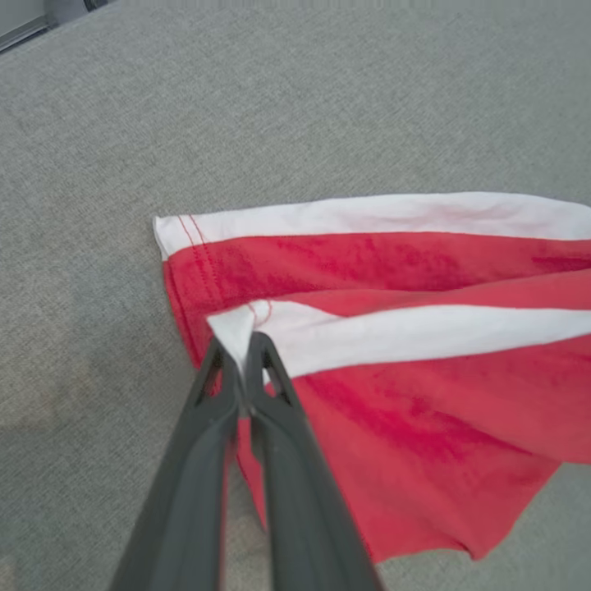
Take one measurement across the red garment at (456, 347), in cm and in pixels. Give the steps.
Physical span ≈ 18.2 cm
Opposite edges: (451, 195), (463, 549)
Span in the image = √((463 − 451)² + (549 − 195)²) = 354 px
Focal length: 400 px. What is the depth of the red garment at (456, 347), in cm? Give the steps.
Distance = focal length × physical span / span in the image = 400 × 18.2 / 354 = 20.6 cm
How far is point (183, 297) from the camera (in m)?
0.18
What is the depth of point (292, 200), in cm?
21.1
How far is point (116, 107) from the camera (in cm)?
18.9
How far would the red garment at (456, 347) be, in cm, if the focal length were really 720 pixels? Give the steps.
Distance = focal length × physical span / span in the image = 720 × 18.2 / 354 = 37.0 cm
